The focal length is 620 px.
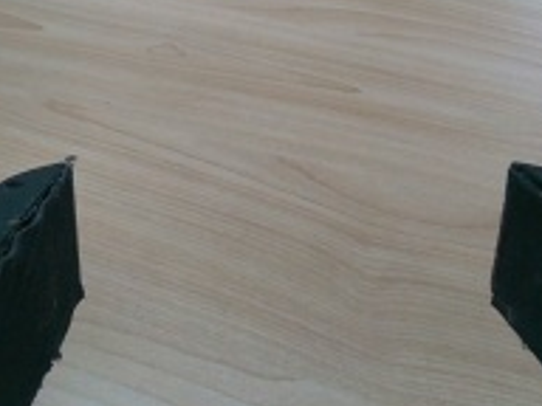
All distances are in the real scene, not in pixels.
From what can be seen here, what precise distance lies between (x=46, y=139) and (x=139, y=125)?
43mm

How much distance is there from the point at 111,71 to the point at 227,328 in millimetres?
155

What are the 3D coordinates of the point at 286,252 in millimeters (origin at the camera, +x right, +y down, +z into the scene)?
(6, 19, 246)

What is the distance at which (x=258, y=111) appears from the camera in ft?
0.97

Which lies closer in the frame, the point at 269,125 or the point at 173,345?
the point at 173,345

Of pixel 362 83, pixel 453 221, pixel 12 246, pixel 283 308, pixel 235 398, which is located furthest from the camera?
pixel 362 83

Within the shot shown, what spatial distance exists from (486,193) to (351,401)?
11.4 centimetres

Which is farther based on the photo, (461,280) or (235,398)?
(461,280)

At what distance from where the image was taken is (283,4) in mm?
351

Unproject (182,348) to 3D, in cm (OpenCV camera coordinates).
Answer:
(-3.1, 5.1, 21.8)

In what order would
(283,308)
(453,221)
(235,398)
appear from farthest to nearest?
1. (453,221)
2. (283,308)
3. (235,398)

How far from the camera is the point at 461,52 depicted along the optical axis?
13.03 inches

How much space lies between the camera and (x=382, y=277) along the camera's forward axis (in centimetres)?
24.1

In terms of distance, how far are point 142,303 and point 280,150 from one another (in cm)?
9.5

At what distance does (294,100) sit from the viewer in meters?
0.30

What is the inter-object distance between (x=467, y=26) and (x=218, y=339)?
0.763ft

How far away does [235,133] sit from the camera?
285 millimetres

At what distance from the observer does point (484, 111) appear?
0.992 feet

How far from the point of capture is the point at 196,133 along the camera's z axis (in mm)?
283

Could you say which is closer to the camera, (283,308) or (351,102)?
(283,308)

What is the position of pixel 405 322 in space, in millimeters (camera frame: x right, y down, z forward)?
(48, 43, 230)

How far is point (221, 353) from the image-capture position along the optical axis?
0.22m
